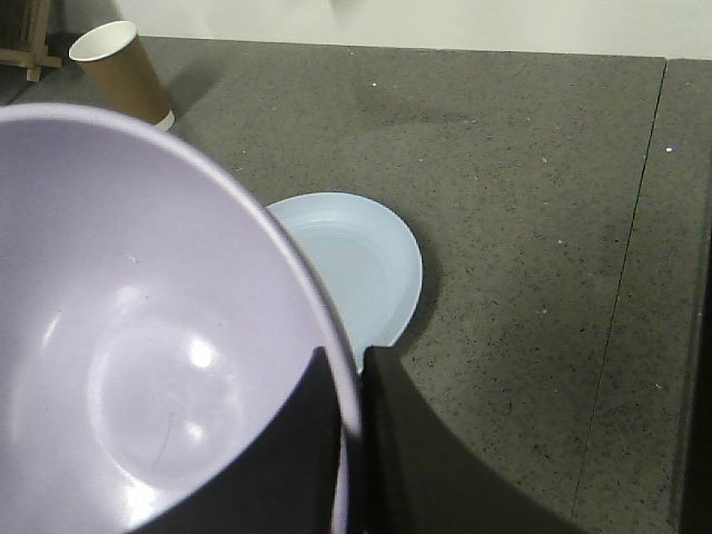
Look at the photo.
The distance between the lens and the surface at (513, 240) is 0.520 m.
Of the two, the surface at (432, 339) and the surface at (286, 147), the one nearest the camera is the surface at (432, 339).
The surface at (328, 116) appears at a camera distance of 0.715 m.
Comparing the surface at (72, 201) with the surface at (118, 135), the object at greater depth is the surface at (72, 201).
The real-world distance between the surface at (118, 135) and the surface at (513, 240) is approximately 0.448 m.
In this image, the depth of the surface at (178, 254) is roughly 0.152 m.
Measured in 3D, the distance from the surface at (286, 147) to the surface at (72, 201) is 0.560 m.
